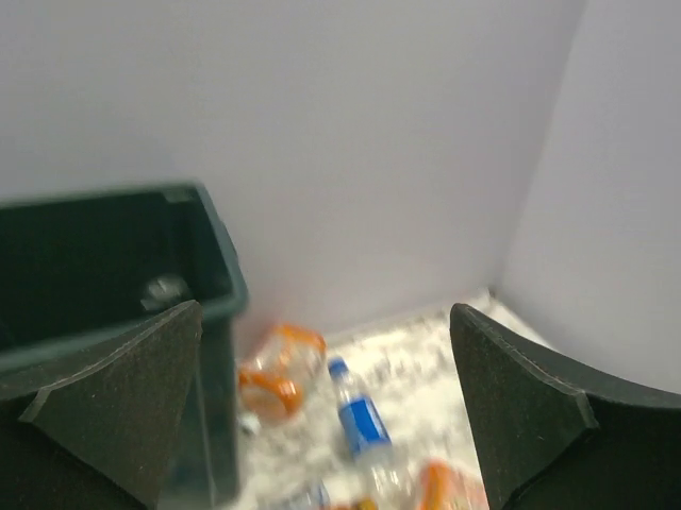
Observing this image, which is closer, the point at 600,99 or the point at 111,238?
the point at 111,238

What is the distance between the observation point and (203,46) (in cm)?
46.3

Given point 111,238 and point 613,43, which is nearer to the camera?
point 111,238

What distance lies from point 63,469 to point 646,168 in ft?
2.529

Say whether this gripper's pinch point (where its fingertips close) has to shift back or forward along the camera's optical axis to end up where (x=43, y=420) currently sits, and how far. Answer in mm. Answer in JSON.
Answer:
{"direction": "back", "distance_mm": 78}

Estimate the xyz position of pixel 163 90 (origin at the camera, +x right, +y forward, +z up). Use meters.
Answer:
(-0.205, 0.470, 0.193)

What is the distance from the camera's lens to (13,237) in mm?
466

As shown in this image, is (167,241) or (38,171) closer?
(38,171)

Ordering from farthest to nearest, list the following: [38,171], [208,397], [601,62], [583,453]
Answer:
[601,62]
[38,171]
[208,397]
[583,453]

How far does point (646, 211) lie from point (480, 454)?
685mm

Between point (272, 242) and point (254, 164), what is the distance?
12.7 centimetres

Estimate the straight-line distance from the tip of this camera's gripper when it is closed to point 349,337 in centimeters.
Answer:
65.7

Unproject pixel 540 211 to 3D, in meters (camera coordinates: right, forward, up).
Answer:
(0.386, 0.818, 0.095)

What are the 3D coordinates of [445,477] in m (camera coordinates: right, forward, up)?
(0.127, 0.518, -0.273)

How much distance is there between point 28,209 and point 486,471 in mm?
534

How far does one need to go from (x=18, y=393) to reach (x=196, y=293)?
53.5cm

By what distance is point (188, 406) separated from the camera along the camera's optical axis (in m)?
0.375

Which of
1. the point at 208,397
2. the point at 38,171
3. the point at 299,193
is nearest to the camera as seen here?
the point at 208,397

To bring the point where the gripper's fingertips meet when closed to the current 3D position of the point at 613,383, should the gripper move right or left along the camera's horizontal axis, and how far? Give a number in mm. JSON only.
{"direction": "right", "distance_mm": 58}

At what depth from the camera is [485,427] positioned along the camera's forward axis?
0.113 metres

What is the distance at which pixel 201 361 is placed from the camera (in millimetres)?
349

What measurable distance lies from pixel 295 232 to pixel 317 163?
11.2 cm

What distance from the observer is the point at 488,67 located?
24.93 inches

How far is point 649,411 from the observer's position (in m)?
0.053

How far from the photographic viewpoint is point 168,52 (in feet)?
1.483

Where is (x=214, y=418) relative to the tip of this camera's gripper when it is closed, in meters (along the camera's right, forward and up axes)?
(-0.119, 0.254, -0.135)

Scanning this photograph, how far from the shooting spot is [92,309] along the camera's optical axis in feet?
1.799
